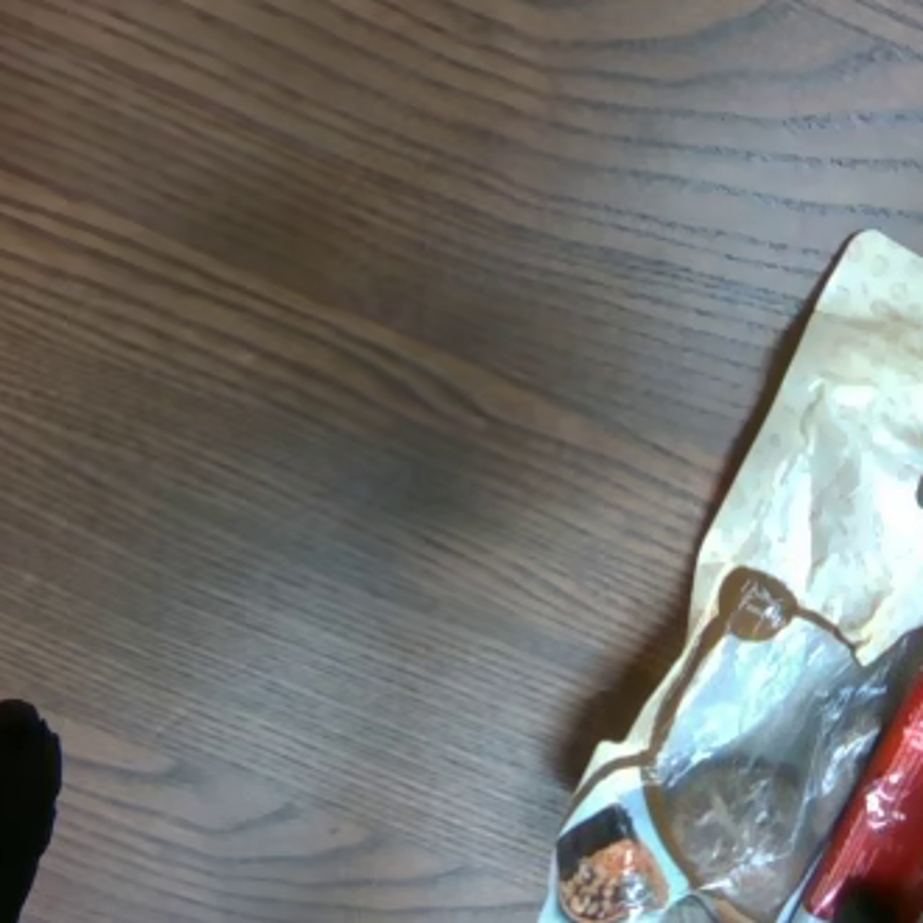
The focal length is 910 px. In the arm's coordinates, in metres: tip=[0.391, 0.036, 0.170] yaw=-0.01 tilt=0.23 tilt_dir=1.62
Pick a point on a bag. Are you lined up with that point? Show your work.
Bag: pixel (848, 488)
Spot straight below the gripper: (524, 415)
Offset right in the image ≈ 0.088 m
Offset up in the image ≈ -0.015 m
Image right, in the arm's axes = (cos(yaw), sin(yaw)) = (cos(-0.01), sin(-0.01)) = (1.000, -0.010)
Image up, in the arm's axes = (-sin(yaw), cos(yaw)) = (0.010, 1.000)
Move = offset right · image right + offset up · image up = 0.088 · (1.000, -0.010) + (-0.015) · (0.010, 1.000) = (0.088, -0.016) m
Target = tip + move = (0.391, 0.036) + (0.088, -0.016) = (0.479, 0.020) m
Length of the move = √(0.088² + (-0.016)²) = 0.089 m
Lined up (within 0.02 m)? 0.089 ≥ 0.02, so no
